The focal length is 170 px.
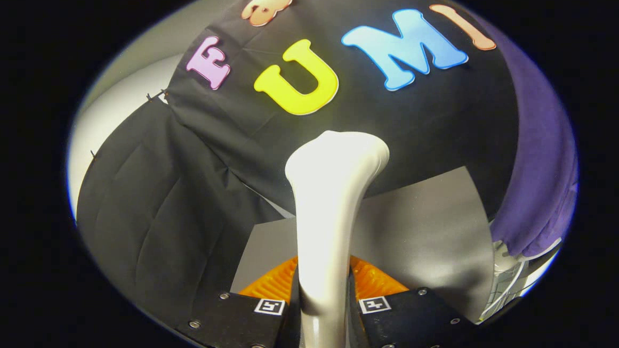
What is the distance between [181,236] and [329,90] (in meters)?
1.00

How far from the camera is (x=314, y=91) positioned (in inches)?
23.31

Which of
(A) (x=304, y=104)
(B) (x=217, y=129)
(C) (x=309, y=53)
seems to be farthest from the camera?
(B) (x=217, y=129)

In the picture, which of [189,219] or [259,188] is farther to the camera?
[259,188]

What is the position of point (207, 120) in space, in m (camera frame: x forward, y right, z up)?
(0.814, -0.569, 0.345)

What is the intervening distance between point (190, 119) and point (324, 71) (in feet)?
2.56

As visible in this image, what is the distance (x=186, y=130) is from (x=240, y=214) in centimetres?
66.3

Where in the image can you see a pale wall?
[118, 105]

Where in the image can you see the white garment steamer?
[329, 208]

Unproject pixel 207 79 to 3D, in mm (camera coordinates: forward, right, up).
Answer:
(645, -526, 554)

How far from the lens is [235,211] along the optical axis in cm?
92.3

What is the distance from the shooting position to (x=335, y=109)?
23.90 inches

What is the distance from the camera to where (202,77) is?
2.077ft

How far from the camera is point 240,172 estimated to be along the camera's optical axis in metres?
0.99

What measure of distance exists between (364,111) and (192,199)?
0.93 metres

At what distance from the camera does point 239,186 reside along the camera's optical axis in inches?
38.68

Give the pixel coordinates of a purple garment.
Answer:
(540, 186)

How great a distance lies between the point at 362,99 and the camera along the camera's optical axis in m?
0.54

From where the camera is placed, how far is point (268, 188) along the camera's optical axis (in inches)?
38.36

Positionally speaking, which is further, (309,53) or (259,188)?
(259,188)
